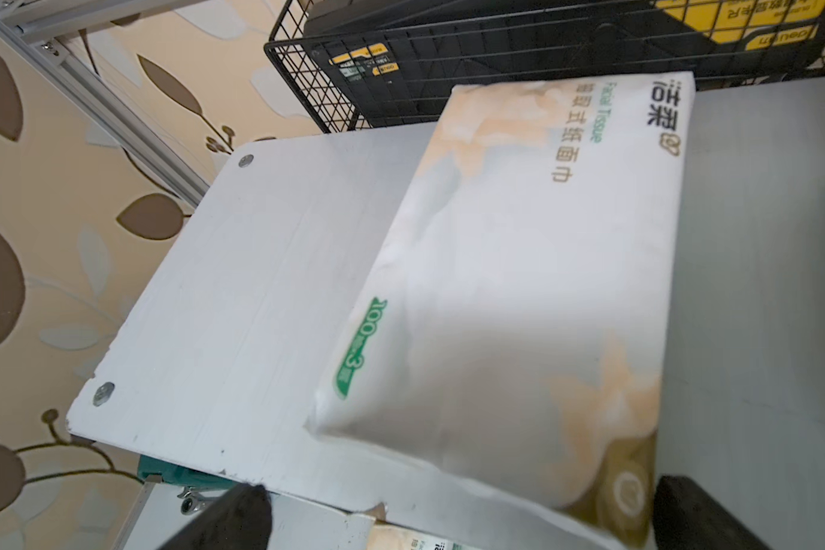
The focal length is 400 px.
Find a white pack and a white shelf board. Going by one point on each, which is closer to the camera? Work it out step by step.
White pack: pixel (497, 362), depth ≈ 9.8 cm
White shelf board: pixel (792, 429), depth ≈ 12.4 cm
Compare the depths: 9.8 < 12.4
Closer to the camera: white pack
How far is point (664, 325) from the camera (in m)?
0.09
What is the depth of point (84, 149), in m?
0.55
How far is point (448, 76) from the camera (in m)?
0.23
